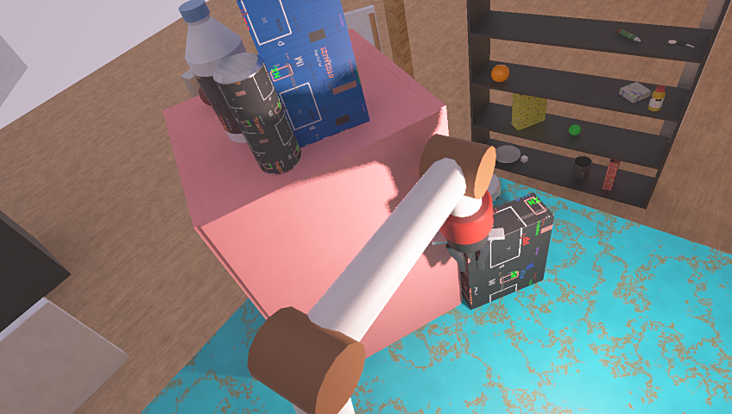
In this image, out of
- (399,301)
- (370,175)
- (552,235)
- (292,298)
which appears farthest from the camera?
(552,235)

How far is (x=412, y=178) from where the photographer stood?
59.6cm

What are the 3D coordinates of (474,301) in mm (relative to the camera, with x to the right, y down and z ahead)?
(213, 186, 863)

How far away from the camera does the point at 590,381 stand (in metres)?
0.75

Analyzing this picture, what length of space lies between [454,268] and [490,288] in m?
0.11

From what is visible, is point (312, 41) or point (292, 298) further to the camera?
point (292, 298)

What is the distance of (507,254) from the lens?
781 millimetres

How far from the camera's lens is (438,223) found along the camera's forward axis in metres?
0.45

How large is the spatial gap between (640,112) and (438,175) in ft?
5.48

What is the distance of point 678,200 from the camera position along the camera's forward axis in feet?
6.74

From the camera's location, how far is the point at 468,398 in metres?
0.78

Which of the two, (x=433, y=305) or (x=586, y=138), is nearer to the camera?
(x=433, y=305)

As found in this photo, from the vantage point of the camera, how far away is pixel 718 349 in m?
0.75

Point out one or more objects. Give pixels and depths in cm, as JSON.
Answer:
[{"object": "can", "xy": [258, 112], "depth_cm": 45.4}, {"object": "box", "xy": [511, 254], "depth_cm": 78.5}]

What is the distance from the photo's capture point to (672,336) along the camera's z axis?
77.4cm

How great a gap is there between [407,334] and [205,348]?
1.446 feet

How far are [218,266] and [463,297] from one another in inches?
69.84

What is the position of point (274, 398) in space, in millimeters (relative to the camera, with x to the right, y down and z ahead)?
(-176, 370, 846)
